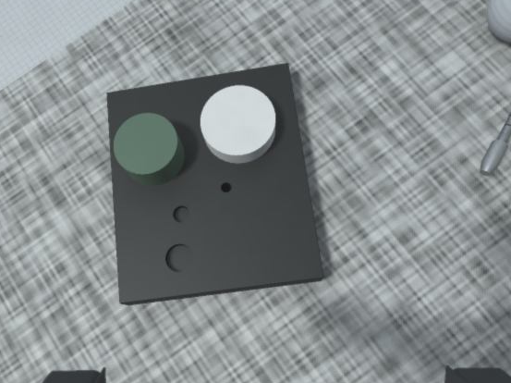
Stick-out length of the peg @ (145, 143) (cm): 2 cm
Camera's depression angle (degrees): 73°
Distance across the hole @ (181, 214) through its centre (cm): 1 cm
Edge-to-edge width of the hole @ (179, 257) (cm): 2 cm
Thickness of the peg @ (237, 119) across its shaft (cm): 5 cm
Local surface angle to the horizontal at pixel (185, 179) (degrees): 0°
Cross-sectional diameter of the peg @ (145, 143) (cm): 4 cm
